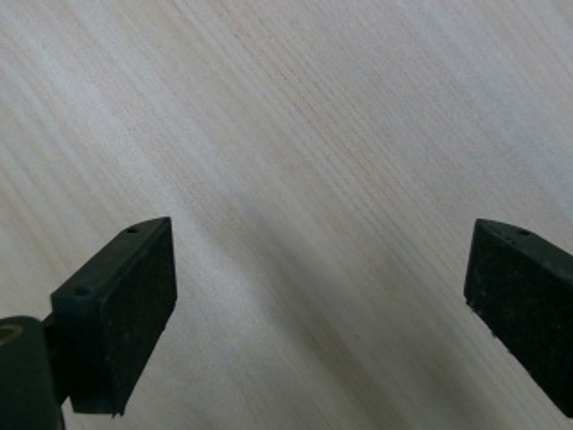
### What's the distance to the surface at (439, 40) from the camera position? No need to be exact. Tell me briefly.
0.12 meters, roughly.

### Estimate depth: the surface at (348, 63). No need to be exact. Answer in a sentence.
That's 0.12 meters.

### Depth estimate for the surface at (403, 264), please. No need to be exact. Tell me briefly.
Roughly 0.13 meters.

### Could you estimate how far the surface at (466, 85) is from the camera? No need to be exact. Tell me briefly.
Approximately 0.12 meters.

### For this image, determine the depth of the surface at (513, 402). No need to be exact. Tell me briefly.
Close to 0.13 meters.

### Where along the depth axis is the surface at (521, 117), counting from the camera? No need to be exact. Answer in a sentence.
The camera is 0.12 meters from the surface at (521, 117).

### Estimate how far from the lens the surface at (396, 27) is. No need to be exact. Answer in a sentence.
The surface at (396, 27) sits about 0.12 meters away.

